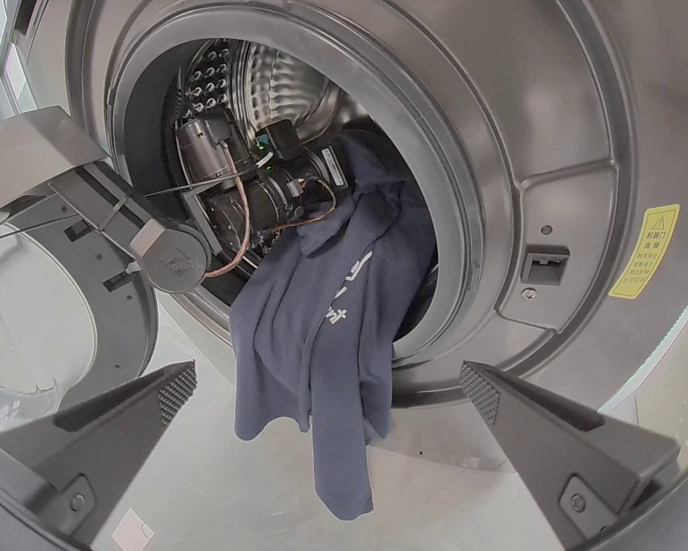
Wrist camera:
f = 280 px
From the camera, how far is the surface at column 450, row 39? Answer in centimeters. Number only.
7.8
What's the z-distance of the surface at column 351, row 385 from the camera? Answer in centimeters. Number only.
25.3
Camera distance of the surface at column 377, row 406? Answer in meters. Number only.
0.258
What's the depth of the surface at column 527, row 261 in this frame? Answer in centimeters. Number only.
13.3
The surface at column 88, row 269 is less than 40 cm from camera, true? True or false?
true
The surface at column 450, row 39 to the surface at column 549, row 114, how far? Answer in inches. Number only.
1.9
